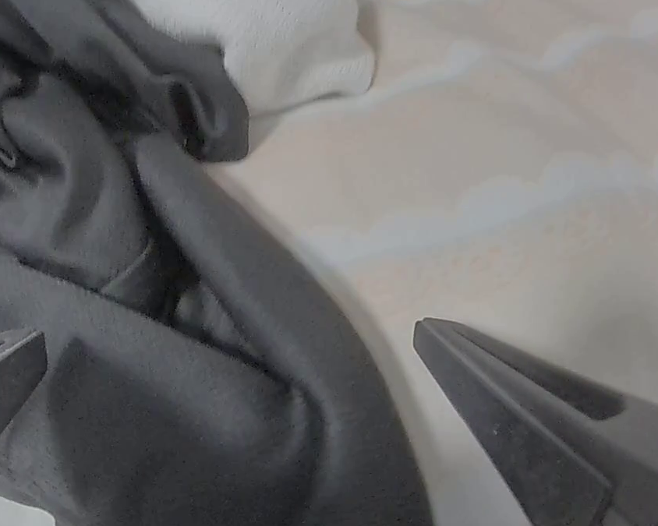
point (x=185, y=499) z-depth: 8.6 cm
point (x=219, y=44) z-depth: 14.3 cm
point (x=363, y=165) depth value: 15.4 cm
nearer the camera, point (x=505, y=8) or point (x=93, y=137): point (x=93, y=137)
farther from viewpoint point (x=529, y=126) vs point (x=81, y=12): point (x=529, y=126)
